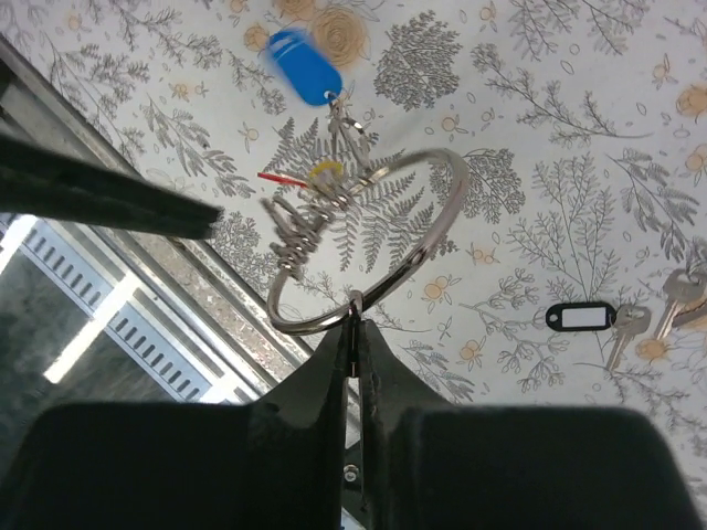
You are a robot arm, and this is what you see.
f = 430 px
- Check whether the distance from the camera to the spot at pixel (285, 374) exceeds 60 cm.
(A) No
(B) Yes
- (A) No
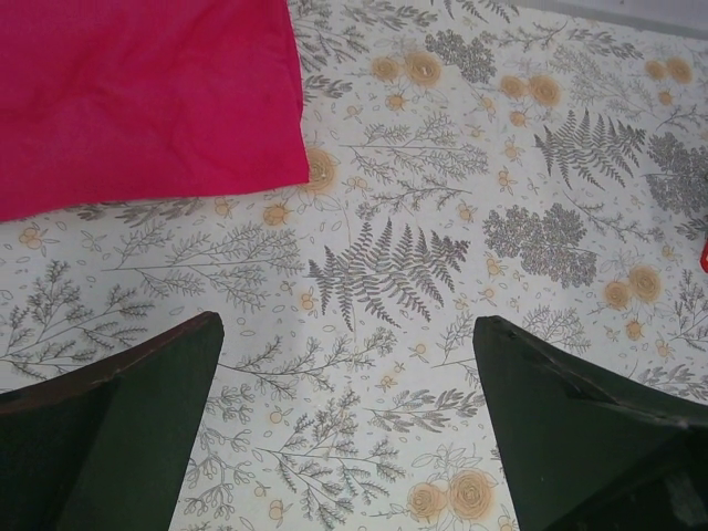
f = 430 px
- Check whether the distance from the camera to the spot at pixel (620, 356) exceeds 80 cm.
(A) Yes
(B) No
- (B) No
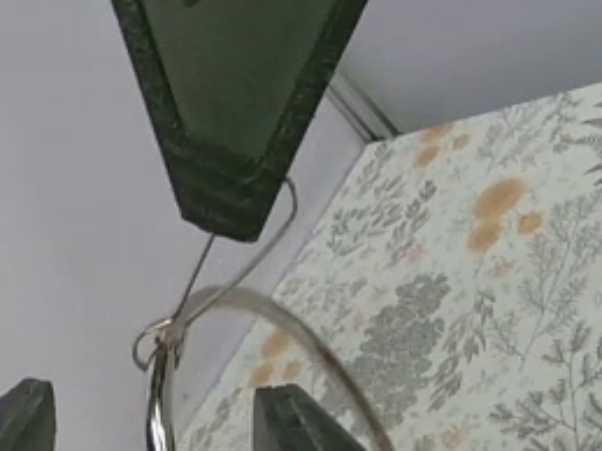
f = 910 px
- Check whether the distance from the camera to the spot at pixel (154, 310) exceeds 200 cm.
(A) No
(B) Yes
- (A) No
